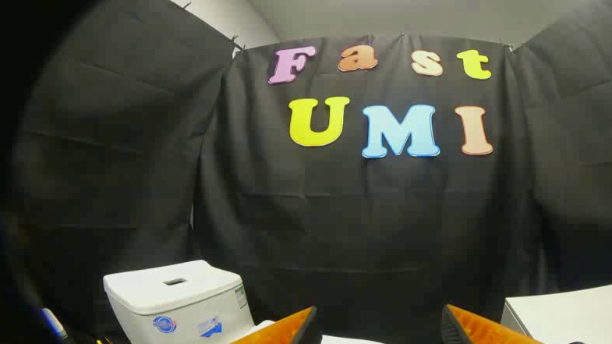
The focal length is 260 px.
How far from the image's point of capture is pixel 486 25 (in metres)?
1.749

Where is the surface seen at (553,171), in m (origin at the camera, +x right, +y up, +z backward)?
(0.985, 0.045, -0.683)

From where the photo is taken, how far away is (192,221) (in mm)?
1299

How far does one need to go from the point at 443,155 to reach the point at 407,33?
3.294ft

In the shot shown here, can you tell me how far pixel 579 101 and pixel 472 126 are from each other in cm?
57.7

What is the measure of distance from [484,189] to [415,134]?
441 millimetres

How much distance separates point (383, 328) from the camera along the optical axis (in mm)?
909

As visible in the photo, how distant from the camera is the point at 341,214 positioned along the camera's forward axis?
110.4 cm

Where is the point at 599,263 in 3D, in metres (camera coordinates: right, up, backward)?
(0.934, -0.323, -0.350)

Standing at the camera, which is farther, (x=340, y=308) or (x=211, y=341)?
(x=340, y=308)

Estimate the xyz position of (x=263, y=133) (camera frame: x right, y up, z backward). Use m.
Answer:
(-0.232, 0.232, -1.344)

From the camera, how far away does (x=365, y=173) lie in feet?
3.703

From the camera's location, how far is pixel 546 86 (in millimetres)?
793

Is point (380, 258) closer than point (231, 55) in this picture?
Yes

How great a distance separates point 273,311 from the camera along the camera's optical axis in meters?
1.060

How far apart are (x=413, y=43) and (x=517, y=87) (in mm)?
694

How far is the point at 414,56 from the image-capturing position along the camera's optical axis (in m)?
1.270

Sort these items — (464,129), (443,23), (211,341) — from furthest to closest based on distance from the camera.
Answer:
(443,23) > (464,129) > (211,341)

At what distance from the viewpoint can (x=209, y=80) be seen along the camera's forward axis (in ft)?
5.005

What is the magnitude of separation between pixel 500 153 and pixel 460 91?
0.440 m

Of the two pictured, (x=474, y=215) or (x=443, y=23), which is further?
(x=443, y=23)

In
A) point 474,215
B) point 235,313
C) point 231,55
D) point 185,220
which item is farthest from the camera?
point 231,55

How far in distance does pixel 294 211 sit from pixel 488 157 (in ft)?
3.181
